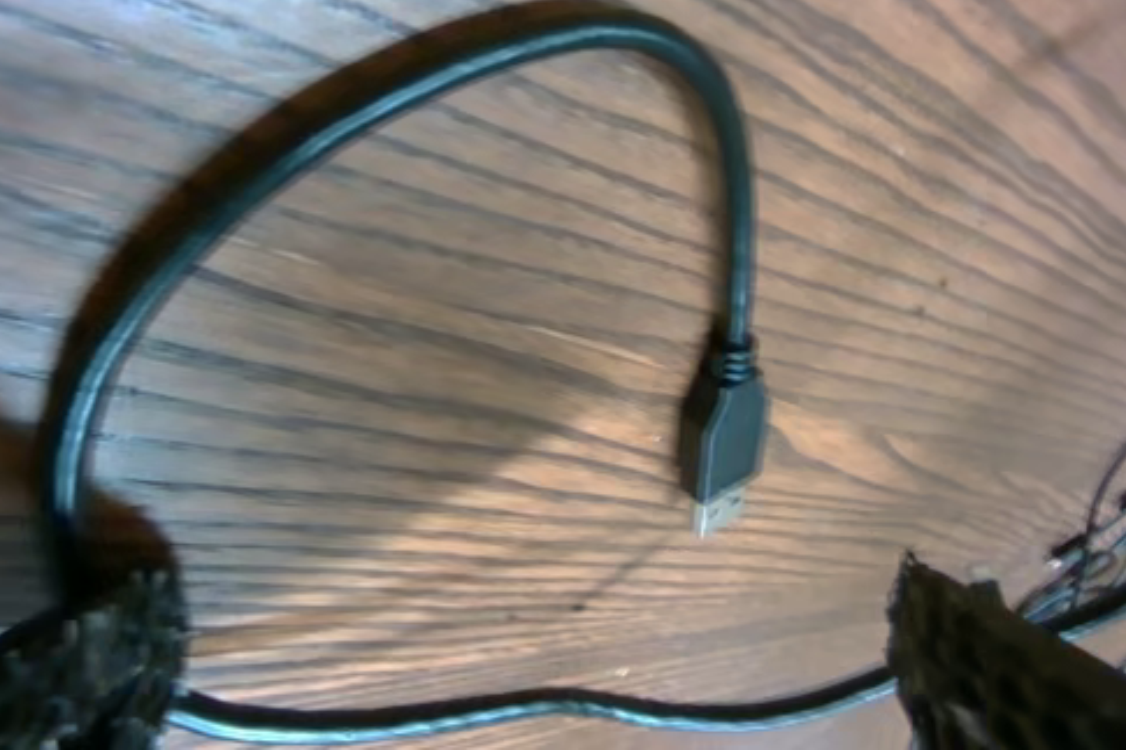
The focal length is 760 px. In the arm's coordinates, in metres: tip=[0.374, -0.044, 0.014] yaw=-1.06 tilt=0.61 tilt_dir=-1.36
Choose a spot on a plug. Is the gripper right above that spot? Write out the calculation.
Plug: at (723, 409)
Where the gripper would land: (435, 466)
Error right in the picture ~ 0.056 m
Error up in the picture ~ -0.011 m, after correcting for the viewing angle (in raw pixels, the point is above the landing spot)
Picture right, in the arm's axes = (cos(yaw), sin(yaw)) = (cos(-1.06), sin(-1.06)) = (0.489, -0.872)
Picture up, in the arm's axes = (-sin(yaw), cos(yaw)) = (0.872, 0.489)
Move = error right * picture right + error up * picture up = 0.056 * (0.489, -0.872) + (-0.011) * (0.872, 0.489) = (0.018, -0.054) m
Target = tip + move = (0.374, -0.044) + (0.018, -0.054) = (0.392, -0.098) m
Distance to move = sqrt(0.018**2 + (-0.054)**2) = 0.057 m
Lined up (within 0.02 m)? 0.057 >= 0.02, so no
